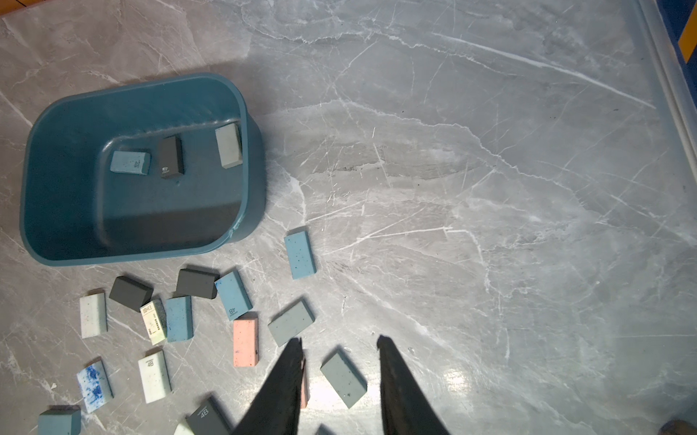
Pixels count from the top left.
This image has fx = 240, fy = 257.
Which side, left or right, should the arm veer to deliberately nudge the light blue eraser @ (231, 289)? Return JSON.
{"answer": "left"}
Which has fewer pixel columns between it and the image's left edge: the grey-teal eraser @ (339, 372) or the pale gray eraser @ (226, 133)? Return JSON.
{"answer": "the pale gray eraser"}
With y pointing up, when moving the mouse from the grey eraser @ (296, 319) to the pale gray eraser @ (226, 133), is the vertical offset positive or negative? Return JSON.
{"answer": "positive"}
If you cropped rows off the bottom of the photo one at a time, which of the light blue eraser @ (231, 289) or the grey-teal eraser @ (339, 372) would disappear first? Return JSON.
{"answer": "the grey-teal eraser"}
Is the pixel column number of the light blue eraser @ (231, 289) higher than that of the image's centre column? Return JSON.
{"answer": "no"}
